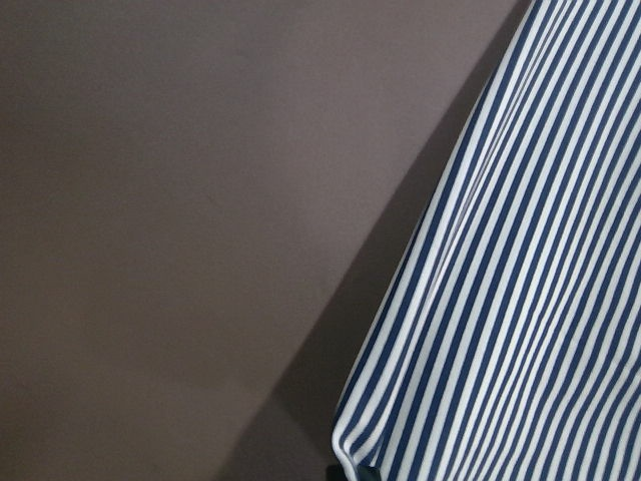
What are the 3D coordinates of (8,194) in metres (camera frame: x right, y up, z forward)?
(-0.131, 0.020, 0.195)

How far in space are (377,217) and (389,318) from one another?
4.5 cm

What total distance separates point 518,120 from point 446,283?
0.080 metres

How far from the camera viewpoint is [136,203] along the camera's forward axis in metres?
0.198

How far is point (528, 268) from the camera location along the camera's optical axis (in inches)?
7.72

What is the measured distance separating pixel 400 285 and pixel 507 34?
12.7cm

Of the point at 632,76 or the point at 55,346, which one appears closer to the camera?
the point at 55,346

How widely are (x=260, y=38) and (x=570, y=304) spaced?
178 millimetres

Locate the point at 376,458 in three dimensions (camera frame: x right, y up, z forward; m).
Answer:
(0.021, -0.080, 0.174)

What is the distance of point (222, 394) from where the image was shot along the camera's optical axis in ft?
0.633

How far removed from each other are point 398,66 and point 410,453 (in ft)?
0.532

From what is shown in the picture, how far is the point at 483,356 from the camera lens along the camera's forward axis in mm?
187

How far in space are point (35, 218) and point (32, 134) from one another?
0.119 ft

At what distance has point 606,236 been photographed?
20.5cm

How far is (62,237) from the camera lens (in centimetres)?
19.5

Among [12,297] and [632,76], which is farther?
[632,76]

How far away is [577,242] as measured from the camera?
0.203 m

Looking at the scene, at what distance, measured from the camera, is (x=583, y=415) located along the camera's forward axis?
19.5 centimetres

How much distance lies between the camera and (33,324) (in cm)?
19.1

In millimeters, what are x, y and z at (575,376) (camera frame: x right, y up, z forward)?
(108, -56, 197)
